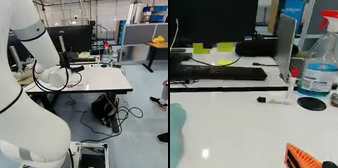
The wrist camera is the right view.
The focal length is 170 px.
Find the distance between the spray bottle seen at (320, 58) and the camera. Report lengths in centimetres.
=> 60.9 centimetres
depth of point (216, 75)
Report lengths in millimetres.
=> 703 millimetres
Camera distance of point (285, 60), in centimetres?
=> 74.4 centimetres
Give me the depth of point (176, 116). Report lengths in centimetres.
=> 43.0 centimetres
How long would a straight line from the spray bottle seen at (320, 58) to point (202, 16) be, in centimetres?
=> 44.5 centimetres
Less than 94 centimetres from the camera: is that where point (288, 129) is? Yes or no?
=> yes
